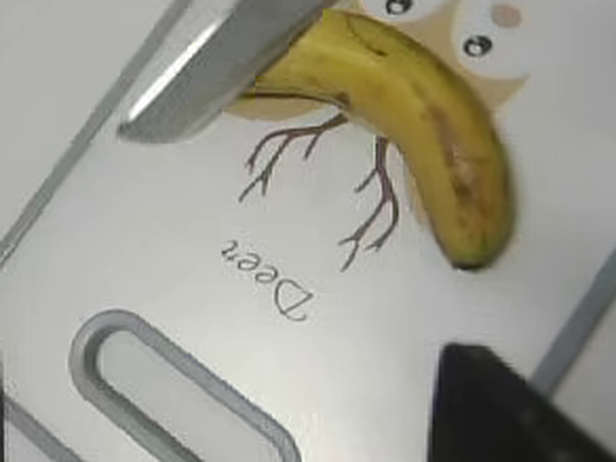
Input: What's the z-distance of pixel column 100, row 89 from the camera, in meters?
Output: 0.459 meters.
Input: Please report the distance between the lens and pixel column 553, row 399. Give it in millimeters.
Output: 404 millimeters.
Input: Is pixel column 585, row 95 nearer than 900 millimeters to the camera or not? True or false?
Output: True.
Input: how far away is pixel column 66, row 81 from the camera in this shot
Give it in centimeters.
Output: 46.3 centimeters.
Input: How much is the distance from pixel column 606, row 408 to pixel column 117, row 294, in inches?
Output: 7.7 inches.
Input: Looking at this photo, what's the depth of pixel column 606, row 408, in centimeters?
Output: 39.9 centimeters.
